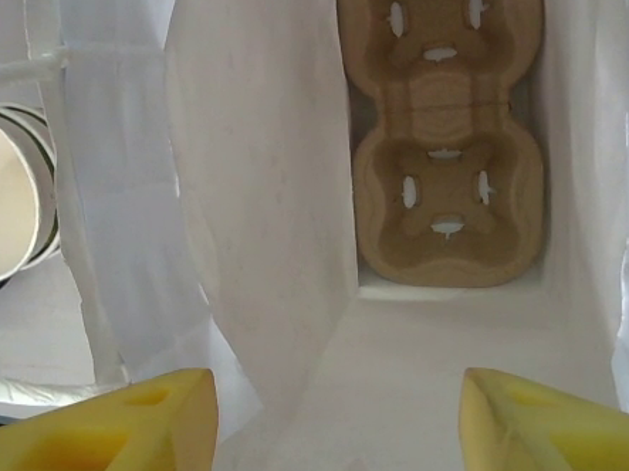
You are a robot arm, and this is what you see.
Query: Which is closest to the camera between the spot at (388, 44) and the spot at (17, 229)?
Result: Looks like the spot at (17, 229).
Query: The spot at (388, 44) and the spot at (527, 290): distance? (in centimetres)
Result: 16.3 centimetres or so.
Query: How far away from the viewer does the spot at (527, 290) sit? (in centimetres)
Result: About 31.8 centimetres from the camera.
